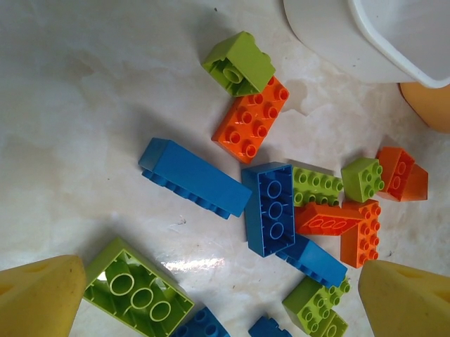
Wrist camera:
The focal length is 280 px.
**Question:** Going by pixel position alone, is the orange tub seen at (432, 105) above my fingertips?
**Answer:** Yes.

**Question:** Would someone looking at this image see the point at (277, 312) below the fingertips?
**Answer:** Yes.

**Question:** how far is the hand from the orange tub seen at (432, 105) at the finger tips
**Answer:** 30.5 cm.

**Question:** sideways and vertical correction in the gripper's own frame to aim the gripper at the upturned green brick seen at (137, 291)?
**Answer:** 4.8 cm left and 5.8 cm down.

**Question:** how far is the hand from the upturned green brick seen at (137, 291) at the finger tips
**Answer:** 8.6 cm.

